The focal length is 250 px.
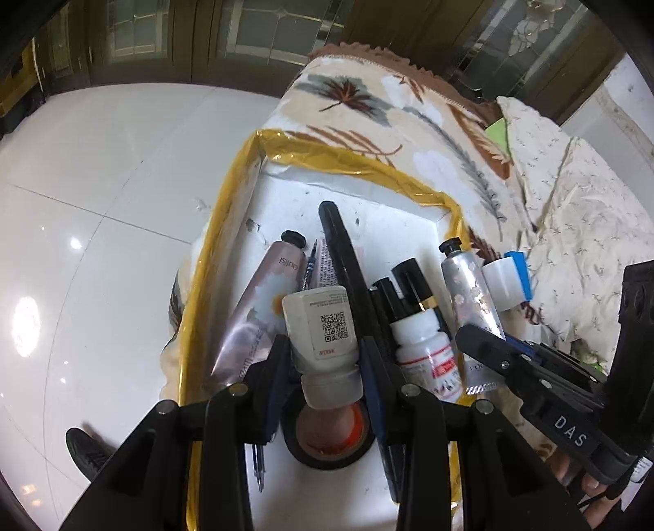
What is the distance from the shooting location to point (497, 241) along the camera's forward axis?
268 millimetres

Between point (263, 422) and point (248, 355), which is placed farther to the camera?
point (248, 355)

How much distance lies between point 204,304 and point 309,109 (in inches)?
10.04

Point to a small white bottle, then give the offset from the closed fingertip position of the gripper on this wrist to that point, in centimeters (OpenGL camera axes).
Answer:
[322,334], offset (-0.1, 1.0, 2.7)

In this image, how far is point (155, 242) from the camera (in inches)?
21.82

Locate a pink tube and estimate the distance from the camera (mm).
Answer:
(269, 302), 140 mm

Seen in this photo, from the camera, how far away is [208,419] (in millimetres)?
60

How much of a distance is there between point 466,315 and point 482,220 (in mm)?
199

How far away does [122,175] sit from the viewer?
57.7cm

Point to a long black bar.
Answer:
(343,261)

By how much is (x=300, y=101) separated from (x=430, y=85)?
336 millimetres

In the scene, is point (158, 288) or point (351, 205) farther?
point (158, 288)

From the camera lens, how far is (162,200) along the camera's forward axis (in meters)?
0.60

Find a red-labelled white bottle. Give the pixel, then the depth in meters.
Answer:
[425,347], 0.130 meters

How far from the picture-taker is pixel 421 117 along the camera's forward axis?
314 millimetres

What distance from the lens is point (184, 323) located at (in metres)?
0.10

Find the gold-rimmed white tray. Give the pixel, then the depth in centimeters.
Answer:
[229,228], 13.4 centimeters

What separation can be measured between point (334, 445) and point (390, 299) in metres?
0.10

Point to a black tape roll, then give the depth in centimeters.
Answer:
(327, 449), 12.5 centimeters

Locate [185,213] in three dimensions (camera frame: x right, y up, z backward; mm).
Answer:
(-387, 172, -605)

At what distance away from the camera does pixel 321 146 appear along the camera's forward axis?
16.1cm

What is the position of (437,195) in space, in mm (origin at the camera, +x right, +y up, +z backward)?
(97, 70, -193)

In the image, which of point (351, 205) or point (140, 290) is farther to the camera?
point (140, 290)
